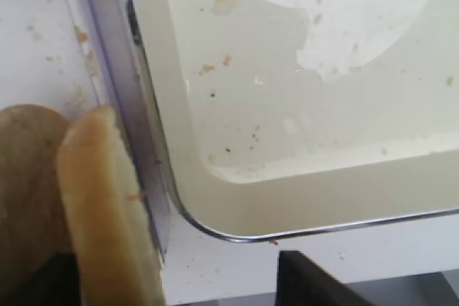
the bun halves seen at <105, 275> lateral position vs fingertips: Left: 15 mm
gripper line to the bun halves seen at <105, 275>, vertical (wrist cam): Up: 22 mm
